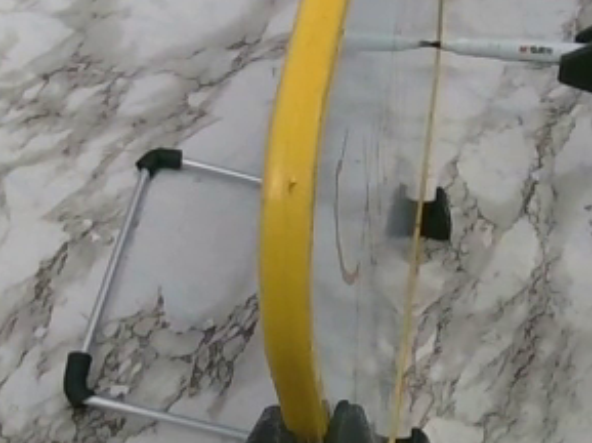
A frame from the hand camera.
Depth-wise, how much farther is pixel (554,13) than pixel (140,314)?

approx. 192 millimetres

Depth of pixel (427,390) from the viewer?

approx. 395 millimetres

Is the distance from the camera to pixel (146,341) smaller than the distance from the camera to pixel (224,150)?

yes

